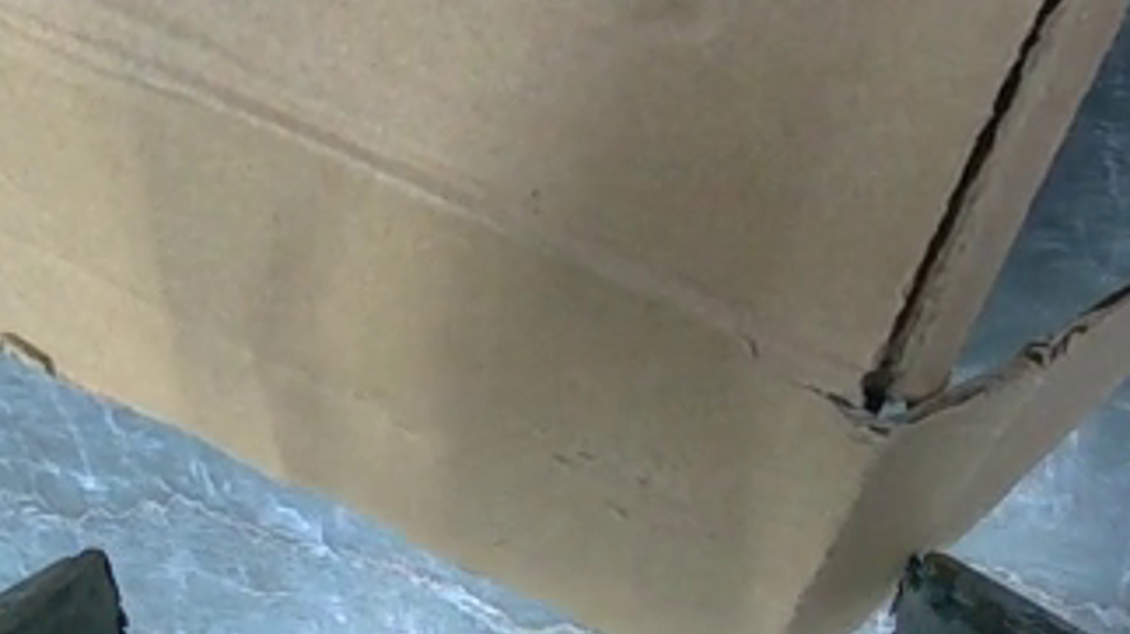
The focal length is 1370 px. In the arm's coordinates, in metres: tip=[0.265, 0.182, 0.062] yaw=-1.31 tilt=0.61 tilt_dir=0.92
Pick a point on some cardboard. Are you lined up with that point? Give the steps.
Cardboard: at (491, 47)
Spot straight below the gripper: (650, 414)
Offset right in the picture: about 0.007 m (as if seen from straight overhead; perspective puts the point's pixel left of the landing spot)
Offset up in the picture: about 0.060 m
Picture right, in the arm's axes = (cos(yaw), sin(yaw)) = (cos(-1.31), sin(-1.31)) = (0.258, -0.966)
Picture up, in the arm's axes = (-sin(yaw), cos(yaw)) = (0.966, 0.258)
Move = offset right * picture right + offset up * picture up = 0.007 * (0.258, -0.966) + 0.060 * (0.966, 0.258) = (0.060, 0.009) m
Target = tip + move = (0.265, 0.182) + (0.060, 0.009) = (0.325, 0.191) m
Distance to move = sqrt(0.060^2 + 0.009^2) = 0.061 m
Lined up (within 0.02 m)? 0.061 >= 0.02, so no
